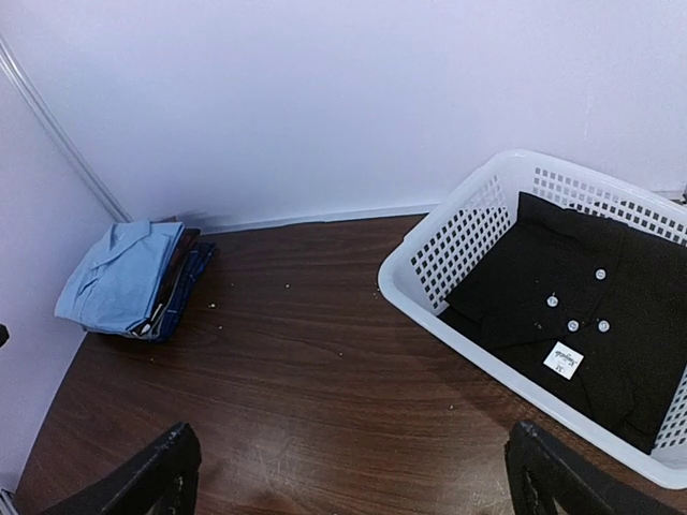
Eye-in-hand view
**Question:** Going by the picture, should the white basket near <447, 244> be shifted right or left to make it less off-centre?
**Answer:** left

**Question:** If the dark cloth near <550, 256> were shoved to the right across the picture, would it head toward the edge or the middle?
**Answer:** the edge

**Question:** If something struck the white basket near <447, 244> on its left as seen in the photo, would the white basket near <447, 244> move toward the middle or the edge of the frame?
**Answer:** the edge

